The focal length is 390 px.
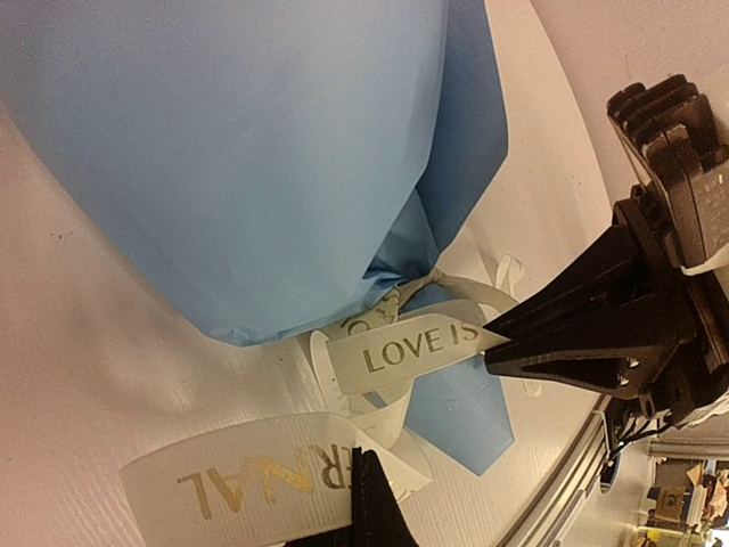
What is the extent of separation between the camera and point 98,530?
0.411ft

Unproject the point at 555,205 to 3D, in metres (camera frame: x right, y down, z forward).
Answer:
(0.235, -0.071, 0.410)

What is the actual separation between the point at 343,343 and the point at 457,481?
0.186 m

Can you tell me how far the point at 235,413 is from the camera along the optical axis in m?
0.177

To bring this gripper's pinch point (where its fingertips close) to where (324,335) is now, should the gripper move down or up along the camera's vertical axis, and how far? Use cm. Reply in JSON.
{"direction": "up", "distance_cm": 2.2}

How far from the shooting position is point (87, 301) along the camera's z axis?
14.4 centimetres

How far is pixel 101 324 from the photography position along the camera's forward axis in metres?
0.147

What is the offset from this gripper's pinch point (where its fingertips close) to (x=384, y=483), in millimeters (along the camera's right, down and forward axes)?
(6, -5, -19)

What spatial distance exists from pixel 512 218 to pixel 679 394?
0.808 feet

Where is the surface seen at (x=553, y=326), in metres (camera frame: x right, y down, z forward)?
(0.083, 0.025, 0.148)

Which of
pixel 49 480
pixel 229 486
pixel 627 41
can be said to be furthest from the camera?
pixel 627 41

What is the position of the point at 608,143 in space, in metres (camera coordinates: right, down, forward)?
(0.441, -0.213, 0.551)

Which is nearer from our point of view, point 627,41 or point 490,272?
point 490,272

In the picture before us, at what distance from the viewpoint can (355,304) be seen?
0.167 meters

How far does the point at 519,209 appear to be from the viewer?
35.8cm

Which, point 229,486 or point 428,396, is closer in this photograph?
point 229,486

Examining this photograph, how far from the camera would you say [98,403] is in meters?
0.140

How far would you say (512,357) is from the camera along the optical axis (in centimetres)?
14.7

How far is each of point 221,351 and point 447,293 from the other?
11.3cm

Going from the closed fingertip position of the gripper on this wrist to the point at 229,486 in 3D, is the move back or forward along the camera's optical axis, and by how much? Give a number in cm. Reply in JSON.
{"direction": "back", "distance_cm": 3.2}

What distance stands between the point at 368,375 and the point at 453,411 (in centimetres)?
5.1

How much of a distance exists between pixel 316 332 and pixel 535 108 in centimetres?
42.8

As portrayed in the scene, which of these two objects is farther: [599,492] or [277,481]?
[599,492]

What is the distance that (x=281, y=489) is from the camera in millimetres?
62

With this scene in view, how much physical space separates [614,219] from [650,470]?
2.814 feet

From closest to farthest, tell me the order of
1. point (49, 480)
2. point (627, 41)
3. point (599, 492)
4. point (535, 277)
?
1. point (49, 480)
2. point (535, 277)
3. point (599, 492)
4. point (627, 41)

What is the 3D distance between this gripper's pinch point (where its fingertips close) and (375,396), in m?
0.062
